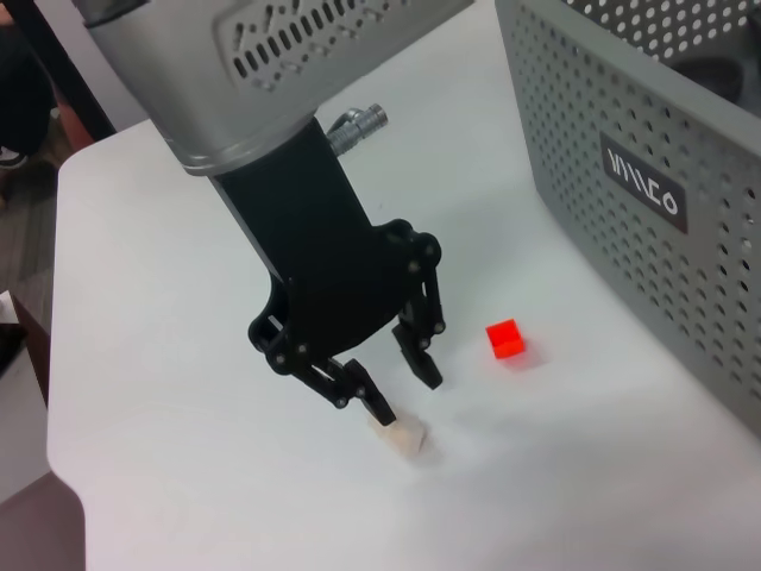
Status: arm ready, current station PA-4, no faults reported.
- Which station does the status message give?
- PA-4
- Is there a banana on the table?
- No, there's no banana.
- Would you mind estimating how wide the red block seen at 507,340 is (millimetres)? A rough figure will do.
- 16 millimeters.
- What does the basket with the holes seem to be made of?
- Plastic
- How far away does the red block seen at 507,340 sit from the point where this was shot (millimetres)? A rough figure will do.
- 368 millimeters.
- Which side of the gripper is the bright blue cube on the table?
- The bright cube is red, not blue; it's to the right.
